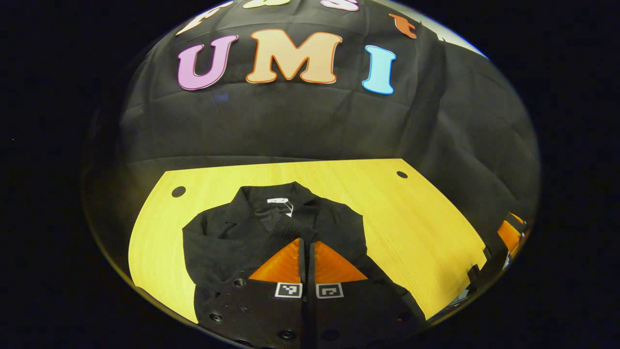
<question>How far is pixel column 336, row 289 from the wooden table at pixel column 417, row 228 (centimetres)?</question>
<answer>38.7 cm</answer>
<question>Tell me how far into the scene pixel column 336, row 289 sits, measured from the camera. Answer in centimetres.</question>
<answer>6.0 cm</answer>
<question>Which one is more in the foreground, the wooden table at pixel column 417, row 228 or pixel column 312, row 271?</question>
<answer>pixel column 312, row 271</answer>
